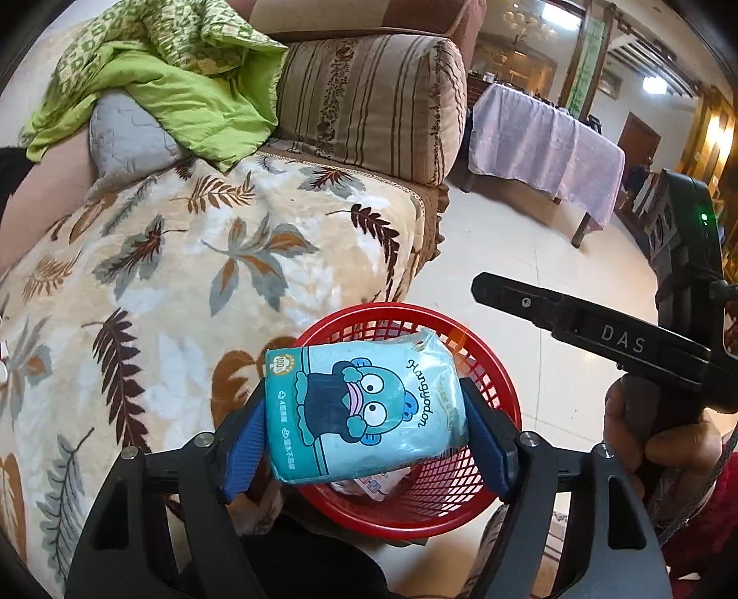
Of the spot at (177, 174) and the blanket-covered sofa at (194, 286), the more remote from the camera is the spot at (177, 174).
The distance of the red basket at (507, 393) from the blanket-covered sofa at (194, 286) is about 33 cm.
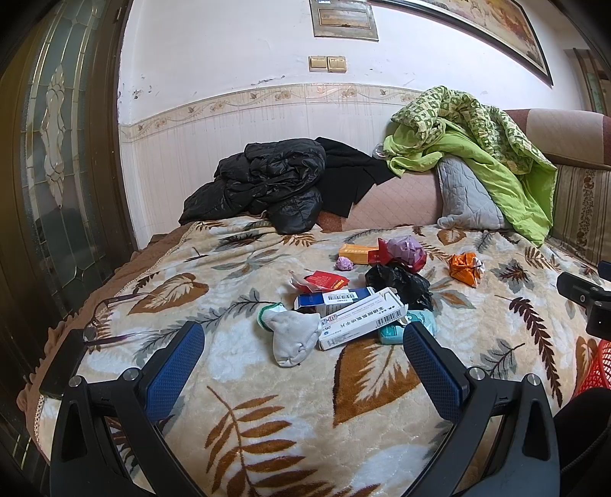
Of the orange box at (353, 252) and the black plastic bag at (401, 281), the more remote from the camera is the orange box.
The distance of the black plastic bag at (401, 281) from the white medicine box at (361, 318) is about 9 cm.
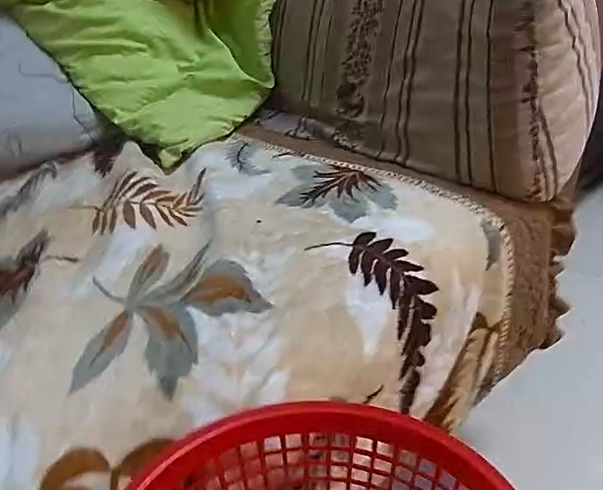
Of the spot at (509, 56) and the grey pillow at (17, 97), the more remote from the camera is the grey pillow at (17, 97).
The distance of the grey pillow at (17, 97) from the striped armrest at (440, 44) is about 55 cm.
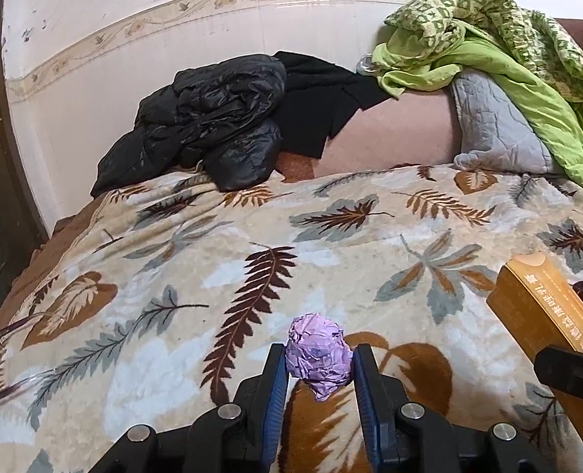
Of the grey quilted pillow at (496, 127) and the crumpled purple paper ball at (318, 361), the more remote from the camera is the grey quilted pillow.
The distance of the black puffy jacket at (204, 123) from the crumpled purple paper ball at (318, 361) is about 62 cm.
